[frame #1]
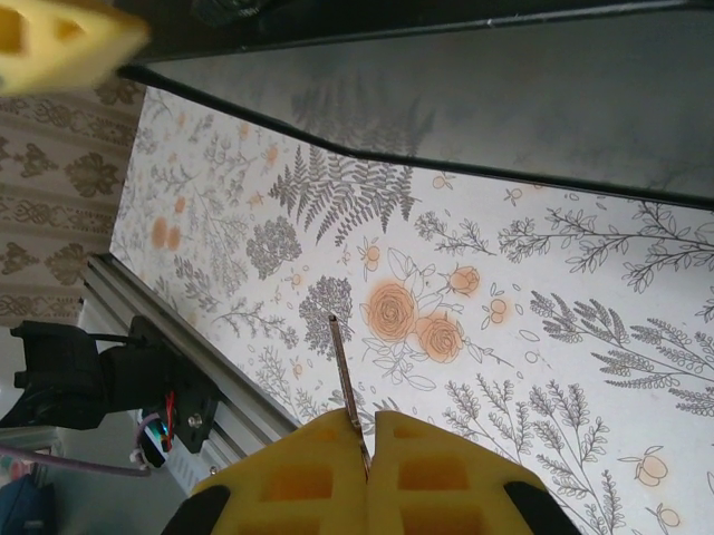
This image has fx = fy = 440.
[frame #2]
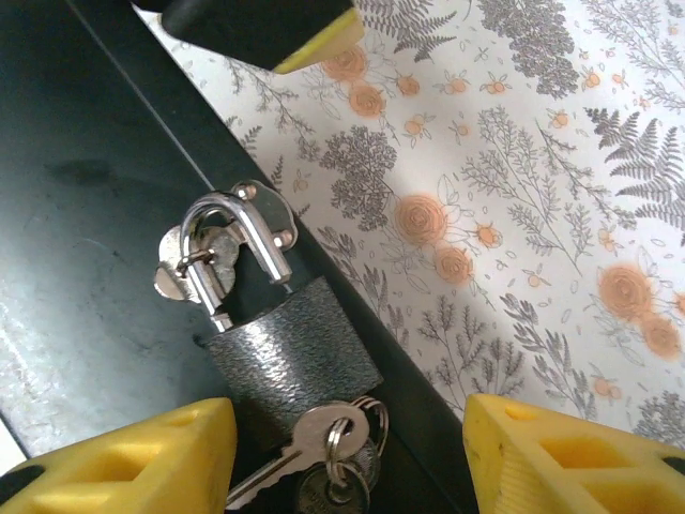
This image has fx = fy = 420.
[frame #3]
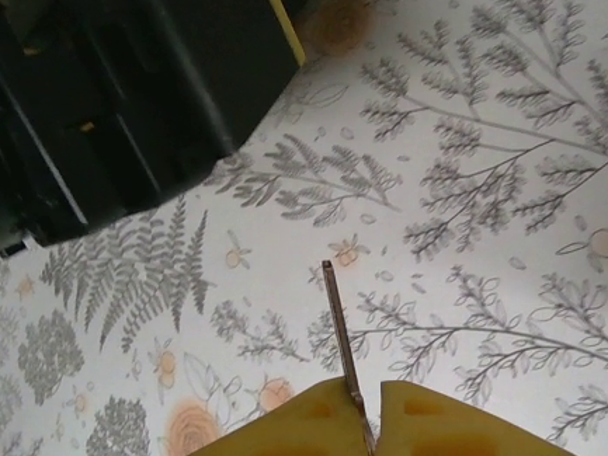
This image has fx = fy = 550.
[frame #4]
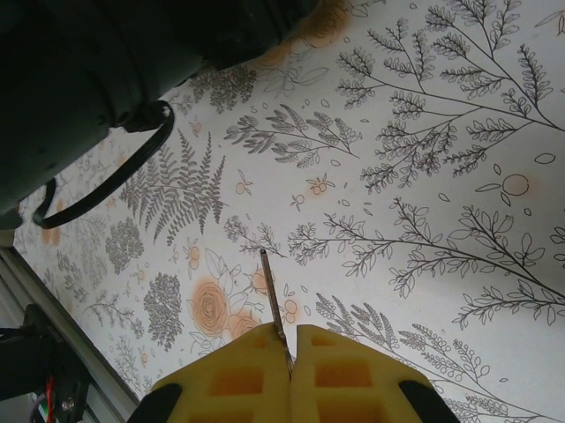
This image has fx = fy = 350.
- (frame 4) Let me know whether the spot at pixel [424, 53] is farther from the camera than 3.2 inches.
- yep
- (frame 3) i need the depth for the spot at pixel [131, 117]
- Around 4.9 inches.
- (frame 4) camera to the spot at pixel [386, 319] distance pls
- About 6.6 inches from the camera.
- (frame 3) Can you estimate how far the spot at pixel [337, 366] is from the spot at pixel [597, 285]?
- I get 4.0 inches.
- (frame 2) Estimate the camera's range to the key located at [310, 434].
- It's about 4.0 inches away.
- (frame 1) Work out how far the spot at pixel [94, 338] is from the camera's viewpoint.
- 17.6 inches from the camera.
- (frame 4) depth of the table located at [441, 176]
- I'd estimate 6.2 inches.
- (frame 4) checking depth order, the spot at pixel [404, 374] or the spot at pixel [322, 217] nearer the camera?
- The nearer one is the spot at pixel [404, 374].
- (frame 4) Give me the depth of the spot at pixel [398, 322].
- Approximately 6.5 inches.
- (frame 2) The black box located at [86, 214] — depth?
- It's 4.4 inches away.
